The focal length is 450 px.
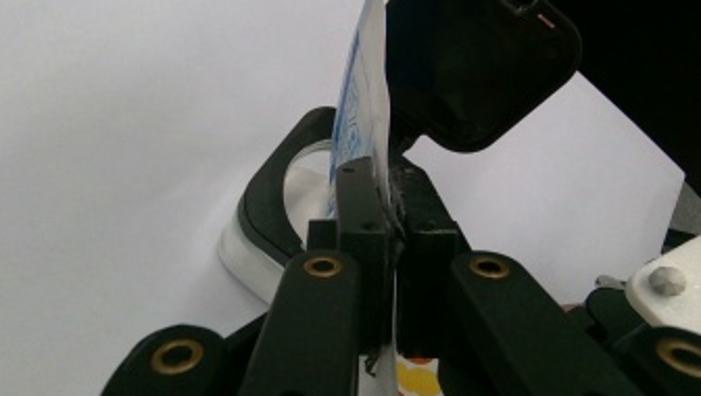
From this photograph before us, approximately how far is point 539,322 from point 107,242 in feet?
0.72

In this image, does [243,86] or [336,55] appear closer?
[243,86]

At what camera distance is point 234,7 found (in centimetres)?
30.6

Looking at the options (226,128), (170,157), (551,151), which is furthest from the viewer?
(551,151)

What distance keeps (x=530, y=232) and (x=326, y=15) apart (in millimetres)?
222

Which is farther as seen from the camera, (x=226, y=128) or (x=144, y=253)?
(x=226, y=128)

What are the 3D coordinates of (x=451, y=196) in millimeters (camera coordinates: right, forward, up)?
(71, 323, 1)

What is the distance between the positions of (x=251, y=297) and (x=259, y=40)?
0.566ft

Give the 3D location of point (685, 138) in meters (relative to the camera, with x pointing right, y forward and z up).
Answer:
(0.646, 0.894, 0.115)

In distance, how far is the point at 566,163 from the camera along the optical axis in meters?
0.38

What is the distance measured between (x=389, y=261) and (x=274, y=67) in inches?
9.65

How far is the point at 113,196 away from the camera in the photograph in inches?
9.17

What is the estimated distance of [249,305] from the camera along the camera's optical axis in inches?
9.52

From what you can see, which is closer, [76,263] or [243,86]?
[76,263]

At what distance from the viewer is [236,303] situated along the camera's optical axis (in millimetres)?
239

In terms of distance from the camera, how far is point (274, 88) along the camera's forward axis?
29.6 centimetres

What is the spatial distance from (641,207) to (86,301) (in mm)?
426

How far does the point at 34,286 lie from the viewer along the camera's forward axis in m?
0.20

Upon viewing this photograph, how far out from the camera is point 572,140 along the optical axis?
39.8 centimetres

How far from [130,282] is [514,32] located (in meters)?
0.21

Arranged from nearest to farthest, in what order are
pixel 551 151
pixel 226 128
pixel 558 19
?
pixel 558 19 → pixel 226 128 → pixel 551 151

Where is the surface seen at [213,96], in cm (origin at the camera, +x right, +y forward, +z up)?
(-8.5, 27.6, 6.3)

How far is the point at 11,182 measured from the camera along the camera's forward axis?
216 mm
